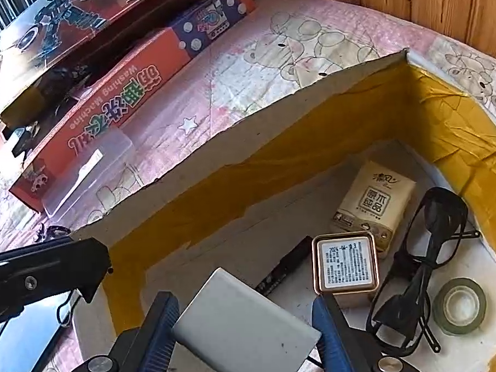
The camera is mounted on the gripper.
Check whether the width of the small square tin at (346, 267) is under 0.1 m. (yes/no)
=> yes
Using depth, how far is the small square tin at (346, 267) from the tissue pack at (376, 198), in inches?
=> My estimate is 3 in.
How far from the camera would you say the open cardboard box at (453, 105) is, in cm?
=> 21 cm or so.
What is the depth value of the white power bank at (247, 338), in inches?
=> It's about 4 in away.
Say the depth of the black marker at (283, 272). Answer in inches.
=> That's 11 in.
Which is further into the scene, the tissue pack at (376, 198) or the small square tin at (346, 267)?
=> The tissue pack, by depth.
